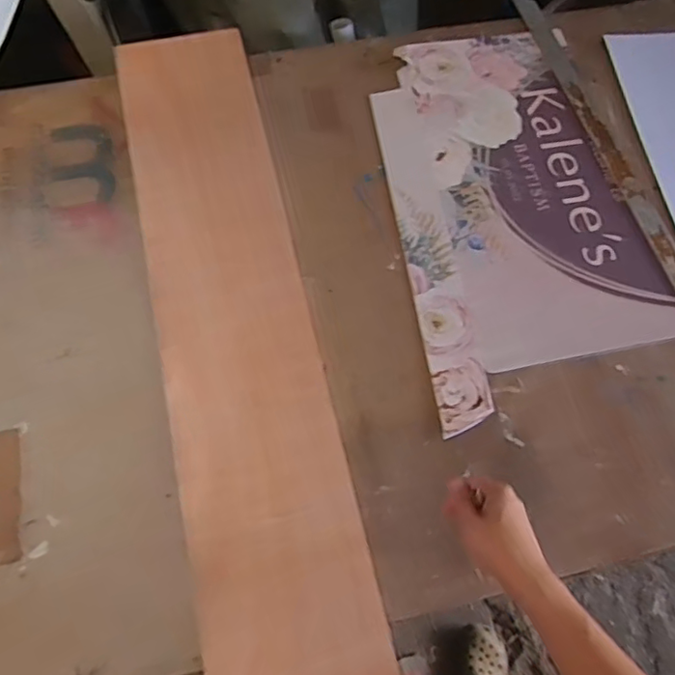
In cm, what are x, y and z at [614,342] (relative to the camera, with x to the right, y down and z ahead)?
(37.8, 0.7, 78.0)

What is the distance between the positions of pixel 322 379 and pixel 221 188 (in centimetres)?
33.9

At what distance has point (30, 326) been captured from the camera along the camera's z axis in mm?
853

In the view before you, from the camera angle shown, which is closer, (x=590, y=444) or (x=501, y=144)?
(x=590, y=444)

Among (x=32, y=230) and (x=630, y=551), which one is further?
(x=32, y=230)

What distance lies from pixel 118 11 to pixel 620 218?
124.4cm

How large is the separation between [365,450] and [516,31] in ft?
2.56

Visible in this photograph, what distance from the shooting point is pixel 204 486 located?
0.72 m

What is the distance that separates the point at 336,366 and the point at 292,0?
110.4 cm

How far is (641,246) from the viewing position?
2.722ft

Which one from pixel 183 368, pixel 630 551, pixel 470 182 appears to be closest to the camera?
pixel 630 551

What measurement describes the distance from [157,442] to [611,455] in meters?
0.57

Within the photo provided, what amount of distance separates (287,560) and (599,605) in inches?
40.01

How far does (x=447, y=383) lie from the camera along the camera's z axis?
76.5 cm

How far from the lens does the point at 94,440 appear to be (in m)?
0.79

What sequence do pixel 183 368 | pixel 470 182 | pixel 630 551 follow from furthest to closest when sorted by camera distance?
pixel 470 182 → pixel 183 368 → pixel 630 551

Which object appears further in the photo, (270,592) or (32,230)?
(32,230)

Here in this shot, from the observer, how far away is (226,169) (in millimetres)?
931

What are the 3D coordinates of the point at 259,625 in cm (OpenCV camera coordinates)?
(-8.3, 31.2, 65.8)

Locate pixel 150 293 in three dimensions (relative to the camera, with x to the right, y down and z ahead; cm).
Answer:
(-25.1, -6.0, 84.9)

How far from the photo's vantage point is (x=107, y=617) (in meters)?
0.70

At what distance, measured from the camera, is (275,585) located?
67.5 centimetres

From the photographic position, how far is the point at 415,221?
0.88 m
